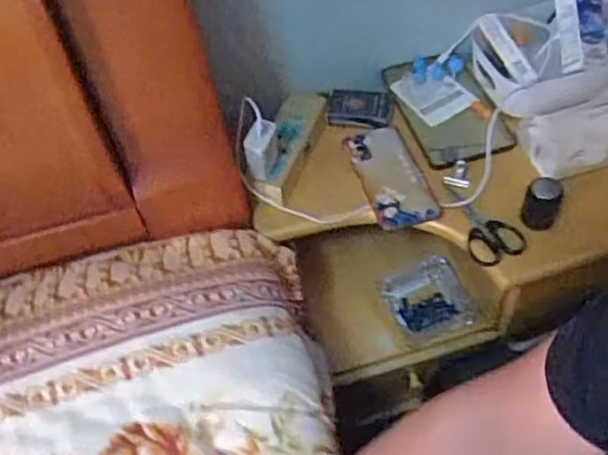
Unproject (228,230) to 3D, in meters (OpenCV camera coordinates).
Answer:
(-0.090, 0.004, 0.770)

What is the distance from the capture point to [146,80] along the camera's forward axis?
2.214ft

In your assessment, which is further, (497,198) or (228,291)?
(497,198)

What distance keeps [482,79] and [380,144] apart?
17.4 cm

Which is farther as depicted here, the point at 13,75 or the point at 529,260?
the point at 529,260

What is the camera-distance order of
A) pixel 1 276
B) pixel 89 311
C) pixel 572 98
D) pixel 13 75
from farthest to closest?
pixel 572 98
pixel 1 276
pixel 89 311
pixel 13 75

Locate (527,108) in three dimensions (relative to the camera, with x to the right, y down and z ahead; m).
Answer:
(0.288, -0.153, 0.836)

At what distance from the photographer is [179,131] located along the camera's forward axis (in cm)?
71.8

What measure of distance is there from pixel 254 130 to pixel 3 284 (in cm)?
34.1

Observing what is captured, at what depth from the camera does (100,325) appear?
671 millimetres

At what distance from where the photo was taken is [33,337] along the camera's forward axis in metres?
0.676

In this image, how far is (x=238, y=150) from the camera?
0.764 meters

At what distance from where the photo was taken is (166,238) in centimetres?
78.7

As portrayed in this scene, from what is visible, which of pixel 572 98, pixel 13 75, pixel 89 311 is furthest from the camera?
pixel 572 98

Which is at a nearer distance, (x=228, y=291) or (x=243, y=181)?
(x=228, y=291)

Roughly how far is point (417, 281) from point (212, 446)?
400 millimetres

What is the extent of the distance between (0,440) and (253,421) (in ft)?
0.797

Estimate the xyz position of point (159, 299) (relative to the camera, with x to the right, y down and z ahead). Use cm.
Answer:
(-15.2, 7.6, 68.5)

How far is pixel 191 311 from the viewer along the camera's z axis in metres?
0.680

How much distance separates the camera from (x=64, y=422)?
62.4 centimetres

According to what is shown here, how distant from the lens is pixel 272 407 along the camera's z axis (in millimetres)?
629

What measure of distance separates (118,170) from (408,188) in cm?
34.0

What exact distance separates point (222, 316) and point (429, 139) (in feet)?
1.233
